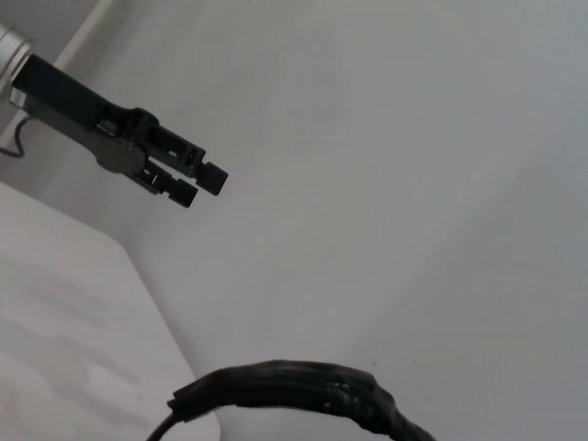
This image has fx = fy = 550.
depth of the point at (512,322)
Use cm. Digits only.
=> 40.3
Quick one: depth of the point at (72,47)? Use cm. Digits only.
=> 118.7
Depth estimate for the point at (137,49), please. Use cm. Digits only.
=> 101.0
